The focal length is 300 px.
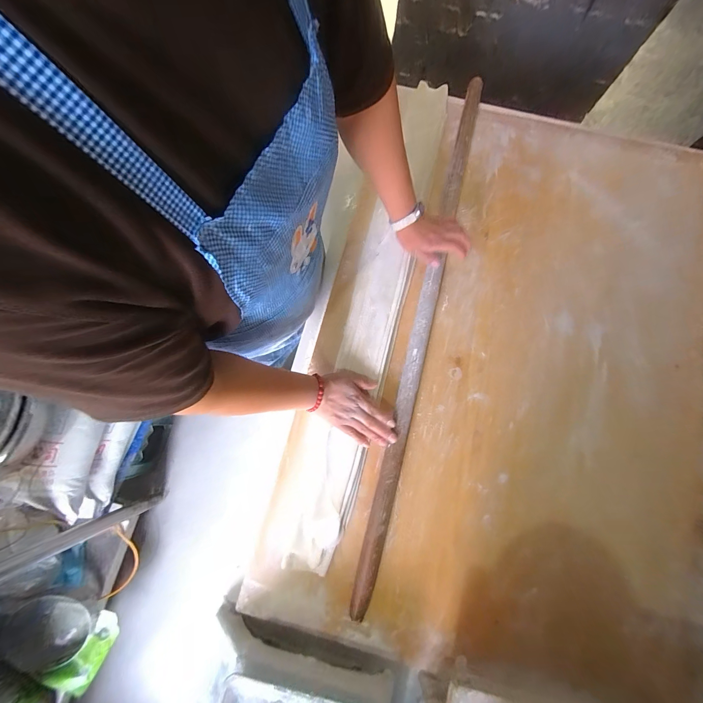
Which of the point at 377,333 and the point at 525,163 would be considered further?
the point at 525,163

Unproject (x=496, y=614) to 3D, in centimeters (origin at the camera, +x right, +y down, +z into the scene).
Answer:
(25.3, 46.0, 51.8)

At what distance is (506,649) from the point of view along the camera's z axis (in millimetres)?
502

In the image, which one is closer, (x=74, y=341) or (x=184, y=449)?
(x=74, y=341)

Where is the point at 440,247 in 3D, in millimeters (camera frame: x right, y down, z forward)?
(177, -205, 587)

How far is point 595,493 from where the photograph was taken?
1.833ft

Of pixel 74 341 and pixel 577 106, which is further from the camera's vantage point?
pixel 577 106

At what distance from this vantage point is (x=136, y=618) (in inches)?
54.85

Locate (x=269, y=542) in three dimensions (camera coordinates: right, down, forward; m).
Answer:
(-0.149, 0.346, 0.537)

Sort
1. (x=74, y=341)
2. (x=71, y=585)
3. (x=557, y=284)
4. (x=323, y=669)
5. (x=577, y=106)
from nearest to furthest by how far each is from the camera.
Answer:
(x=74, y=341) → (x=323, y=669) → (x=557, y=284) → (x=71, y=585) → (x=577, y=106)

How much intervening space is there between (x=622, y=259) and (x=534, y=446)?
468 millimetres

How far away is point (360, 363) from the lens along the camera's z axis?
60.0cm

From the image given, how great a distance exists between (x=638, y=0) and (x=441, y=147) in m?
0.937

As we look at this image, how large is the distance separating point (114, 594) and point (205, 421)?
690mm

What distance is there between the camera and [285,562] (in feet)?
1.709

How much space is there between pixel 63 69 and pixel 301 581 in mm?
666

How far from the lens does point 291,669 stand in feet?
1.504

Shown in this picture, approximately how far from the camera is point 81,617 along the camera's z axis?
1.002 m

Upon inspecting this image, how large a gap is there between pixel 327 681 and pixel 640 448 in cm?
69.0

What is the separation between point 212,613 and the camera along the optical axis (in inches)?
47.26

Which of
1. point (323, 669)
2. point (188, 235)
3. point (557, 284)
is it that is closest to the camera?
point (188, 235)

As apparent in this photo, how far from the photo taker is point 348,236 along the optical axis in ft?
2.198

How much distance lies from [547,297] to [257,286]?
0.638m
